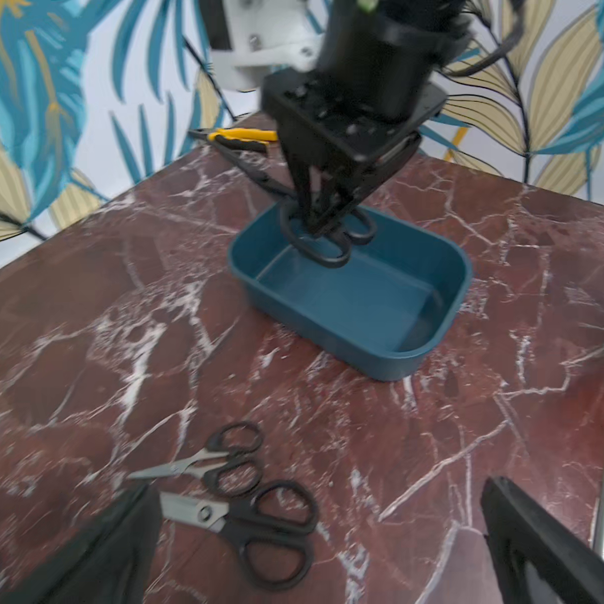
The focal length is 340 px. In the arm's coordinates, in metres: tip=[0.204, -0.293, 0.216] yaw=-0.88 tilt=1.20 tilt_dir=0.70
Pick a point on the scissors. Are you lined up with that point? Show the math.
Scissors: at (238, 521)
Going straight down, the gripper lands at: (326, 574)
Gap right in the image ≈ -0.069 m
Gap up in the image ≈ 0.031 m
Image right, in the arm's axes = (cos(yaw), sin(yaw)) = (cos(-0.88), sin(-0.88)) = (0.637, -0.771)
Image up, in the arm's axes = (-sin(yaw), cos(yaw)) = (0.771, 0.637)
Move = gap right × image right + gap up × image up = -0.069 × (0.637, -0.771) + 0.031 × (0.771, 0.637) = (-0.020, 0.073) m
Target = tip + move = (0.204, -0.293) + (-0.020, 0.073) = (0.184, -0.220) m
Length of the move = √((-0.020)² + 0.073²) = 0.076 m
Lined up (within 0.02 m)? 0.076 ≥ 0.02, so no
